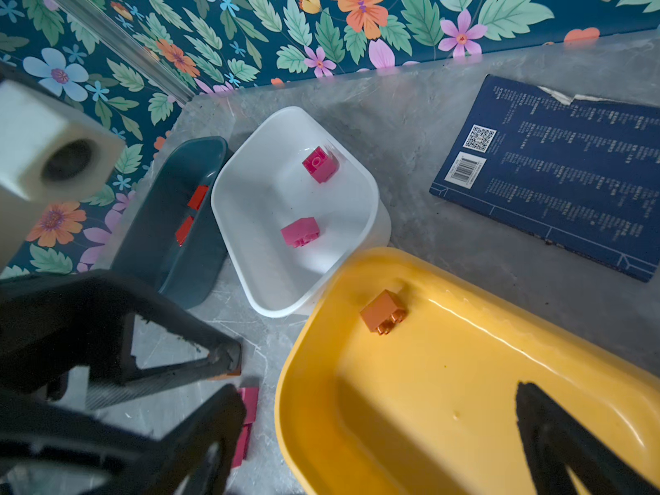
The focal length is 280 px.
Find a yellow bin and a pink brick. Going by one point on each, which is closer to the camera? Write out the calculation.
Yellow bin: at (396, 411), depth ~ 23.7 cm
Pink brick: at (302, 231), depth ~ 32.2 cm
Depths: 23.7 < 32.2
Closer: yellow bin
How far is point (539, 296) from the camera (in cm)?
22.5
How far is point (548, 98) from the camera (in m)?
0.27
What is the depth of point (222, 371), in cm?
15.0
